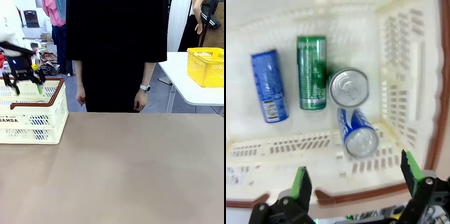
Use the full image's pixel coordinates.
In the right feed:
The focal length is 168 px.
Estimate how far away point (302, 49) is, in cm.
25.1
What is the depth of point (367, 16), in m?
0.28
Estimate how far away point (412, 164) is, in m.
0.12
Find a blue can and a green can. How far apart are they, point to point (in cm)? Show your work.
Blue can: pixel (270, 85), depth ≈ 26.6 cm
Green can: pixel (311, 72), depth ≈ 26.9 cm
Gap in the image plane ≈ 7.7 cm
Depth gap = 26.9 − 26.6 = 0.3 cm
Distance = √(gap in the image plane² + depth gap²) = √(7.7² + 0.3²) = 7.7 cm
